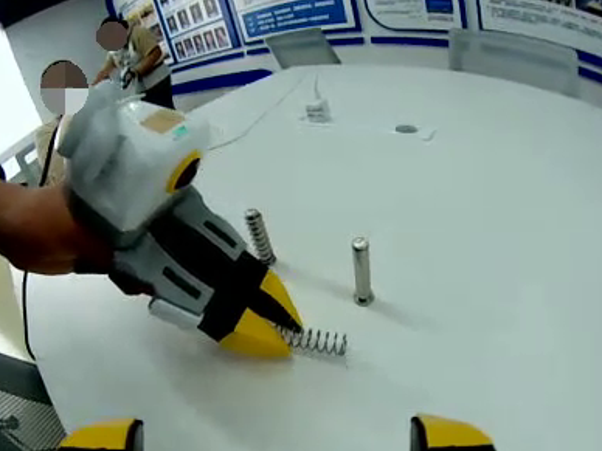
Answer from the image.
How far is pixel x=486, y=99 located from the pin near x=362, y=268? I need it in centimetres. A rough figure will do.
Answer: 64 centimetres
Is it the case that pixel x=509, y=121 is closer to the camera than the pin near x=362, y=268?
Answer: no
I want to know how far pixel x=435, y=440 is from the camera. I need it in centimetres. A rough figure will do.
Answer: 7 centimetres
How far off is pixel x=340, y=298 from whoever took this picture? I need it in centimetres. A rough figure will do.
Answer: 25 centimetres
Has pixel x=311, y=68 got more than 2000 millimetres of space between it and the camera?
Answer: no
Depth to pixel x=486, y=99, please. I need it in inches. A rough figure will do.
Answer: 24 inches
